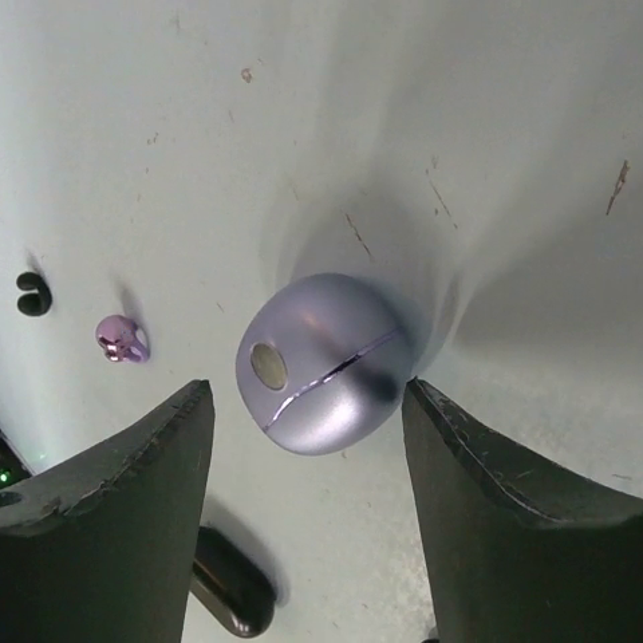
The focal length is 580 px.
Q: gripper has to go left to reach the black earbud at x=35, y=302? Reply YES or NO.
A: YES
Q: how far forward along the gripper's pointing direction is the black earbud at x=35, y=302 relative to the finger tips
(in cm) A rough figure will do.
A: 14
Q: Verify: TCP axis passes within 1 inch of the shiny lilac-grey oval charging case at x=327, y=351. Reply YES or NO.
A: YES
